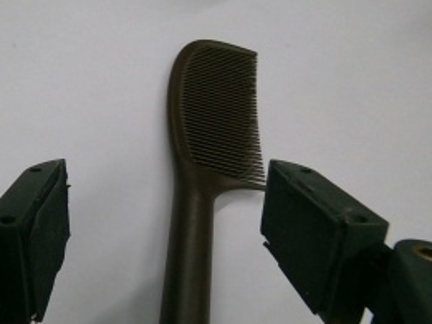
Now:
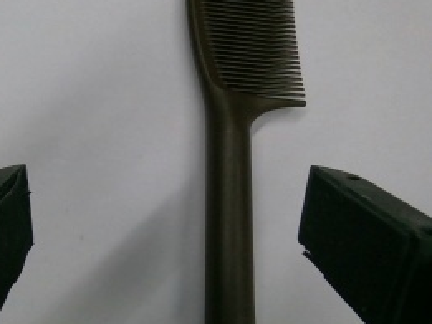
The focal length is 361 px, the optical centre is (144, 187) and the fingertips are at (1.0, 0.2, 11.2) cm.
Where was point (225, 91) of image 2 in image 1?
[194, 165]
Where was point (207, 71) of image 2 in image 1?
[178, 148]
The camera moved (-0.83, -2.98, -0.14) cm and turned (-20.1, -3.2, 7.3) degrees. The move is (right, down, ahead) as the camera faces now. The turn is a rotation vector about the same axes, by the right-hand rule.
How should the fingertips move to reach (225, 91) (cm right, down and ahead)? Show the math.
In image 1: (194, 165)
Lens distortion: small
Corrected for the turn = (194, 165) rotated by (20.1, 3.2, -7.3) degrees = (208, 20)
Disparity in y = 20 − 91 = -71 px
Pixels from centre = 20 − 187 = -167 px
Depth = (focal length × move down − pixels from centre × move ahead) ÷ disparity = (361 × (-2.98) − (-167) × (-0.14)) ÷ (-71) = (-1075.78 − 23.38) ÷ (-71) = -1099.16 ÷ (-71) = 15.5 cm
Right of the camera = (x − centre x) × depth ÷ focal length = (225 − 144) × 15.5 ÷ 361 = 3.5 cm
Down from the camera = (y − centre y) × depth ÷ focal length = (91 − 187) × 15.5 ÷ 361 = -4.1 cm
From the fingertips = (right, down, depth) − fingertips = (3.5, -4.1, 15.5) − (1.0, 0.2, 11.2) = (2.5, -4.3, 4.3) cm
If I closed now, would that point be between the fingertips? no
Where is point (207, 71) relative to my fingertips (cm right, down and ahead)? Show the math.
In image 1: (178, 148)
Lens distortion: small
Corrected for the turn = (178, 148) rotated by (20.1, 3.2, -7.3) degrees = (189, 2)
Disparity in y = 2 − 71 = -69 px
Pixels from centre = 2 − 187 = -185 px
Depth = (focal length × move down − pixels from centre × move ahead) ÷ disparity = (361 × (-2.98) − (-185) × (-0.14)) ÷ (-69) = (-1075.78 − 25.9) ÷ (-69) = -1101.68 ÷ (-69) = 16.0 cm
Right of the camera = (x − centre x) × depth ÷ focal length = (207 − 144) × 16.0 ÷ 361 = 2.8 cm
Down from the camera = (y − centre y) × depth ÷ focal length = (71 − 187) × 16.0 ÷ 361 = -5.1 cm
From the fingertips = (right, down, depth) − fingertips = (2.8, -5.1, 16.0) − (1.0, 0.2, 11.2) = (1.8, -5.3, 4.8) cm
If I closed now, would that point be between the fingertips? no
